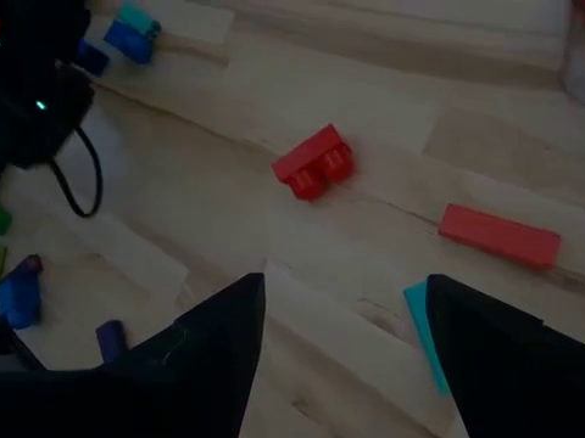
If a divider were set up midway between the red bar and the red brick at column 315, row 161, which compartment would the red bar end up in, from the camera's view: left or right? Right.
If the red bar tows the red brick at column 315, row 161 behind it, which way is the pair heading in the image, left or right? Right.
